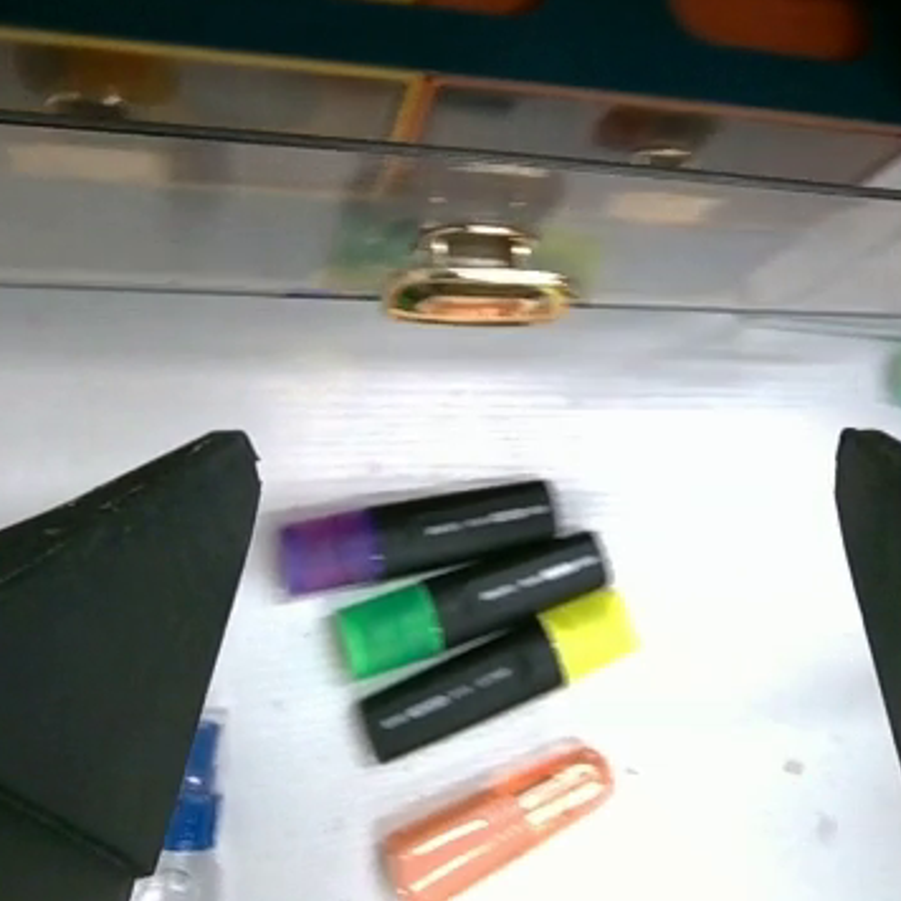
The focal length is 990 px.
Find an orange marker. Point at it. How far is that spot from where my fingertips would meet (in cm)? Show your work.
Where the fingertips would meet: at (537, 451), depth ≈ 14.9 cm
Orange marker: at (499, 828), depth ≈ 34.6 cm
Ahead = object depth - fingertip depth = 34.6 - 14.9 = 19.7 cm
Right of the fingertips ≈ -2.1 cm
Down from the fingertips ≈ 15.4 cm
Straight-line distance = sqrt(ahead^2 + right^2 + down^2) = sqrt(19.7^2 + (-2.1)^2 + 15.4^2) = 25.1 cm
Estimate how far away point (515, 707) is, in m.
0.362
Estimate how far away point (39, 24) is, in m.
0.229
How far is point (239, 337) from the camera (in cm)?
37.8
